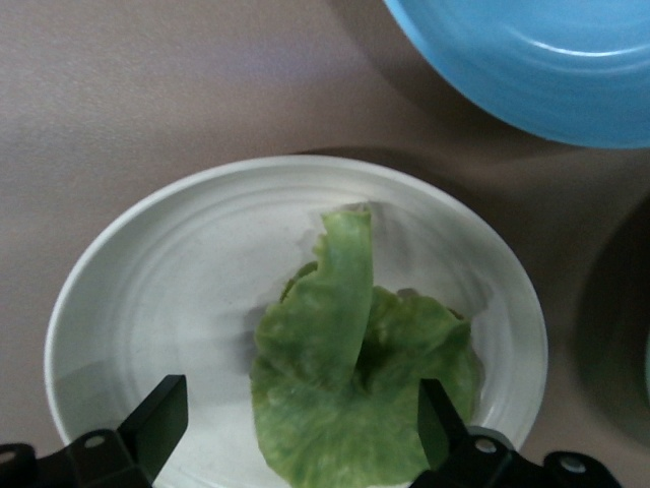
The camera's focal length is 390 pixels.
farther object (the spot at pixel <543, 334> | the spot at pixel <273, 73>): The spot at pixel <543, 334>
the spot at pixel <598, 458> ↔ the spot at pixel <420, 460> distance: 120 mm
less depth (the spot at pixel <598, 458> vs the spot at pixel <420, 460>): The spot at pixel <420, 460>
